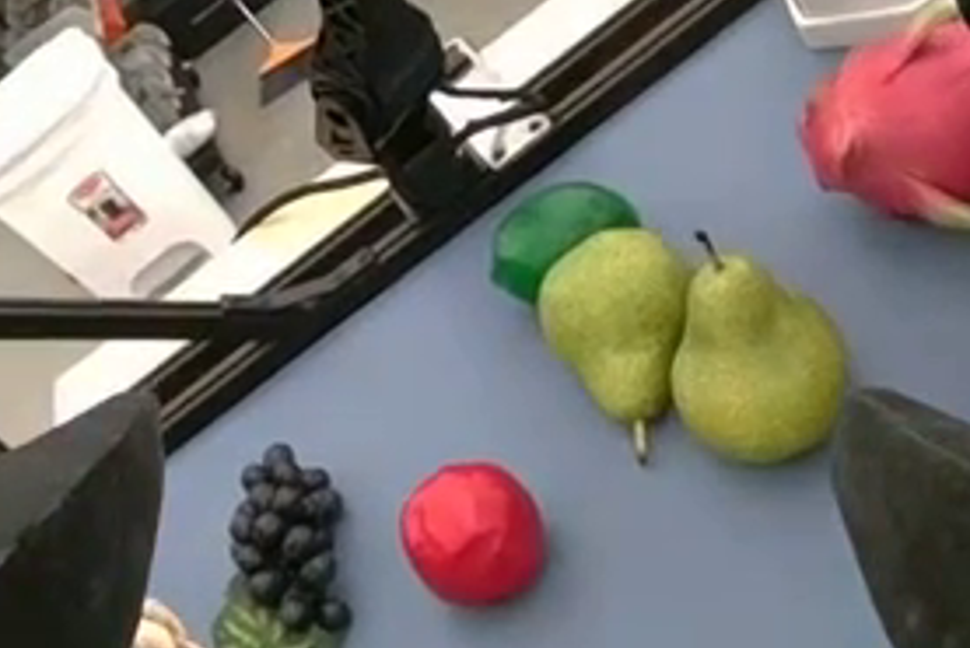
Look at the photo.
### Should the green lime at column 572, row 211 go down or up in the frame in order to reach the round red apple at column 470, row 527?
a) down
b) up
a

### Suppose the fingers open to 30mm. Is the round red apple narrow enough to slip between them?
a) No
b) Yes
a

